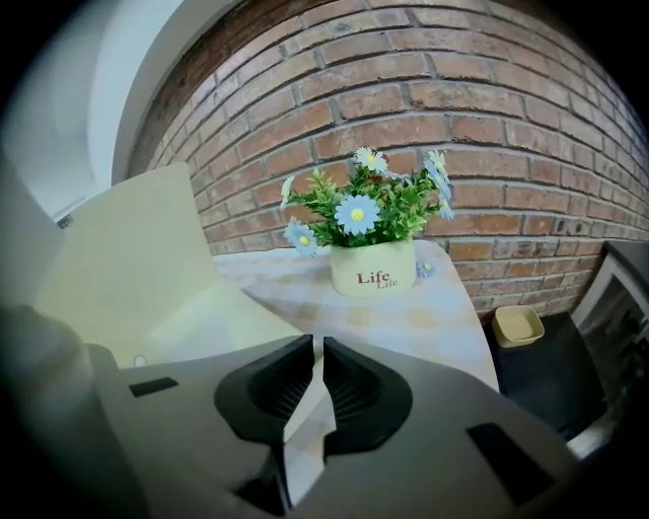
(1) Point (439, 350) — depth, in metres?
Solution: roughly 0.118 metres
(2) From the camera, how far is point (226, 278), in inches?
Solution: roughly 14.9 inches
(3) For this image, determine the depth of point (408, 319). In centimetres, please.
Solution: roughly 15.9 centimetres
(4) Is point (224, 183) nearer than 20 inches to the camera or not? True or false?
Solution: true
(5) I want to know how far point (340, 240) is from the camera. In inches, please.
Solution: roughly 7.0 inches
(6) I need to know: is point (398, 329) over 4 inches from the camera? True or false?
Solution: true
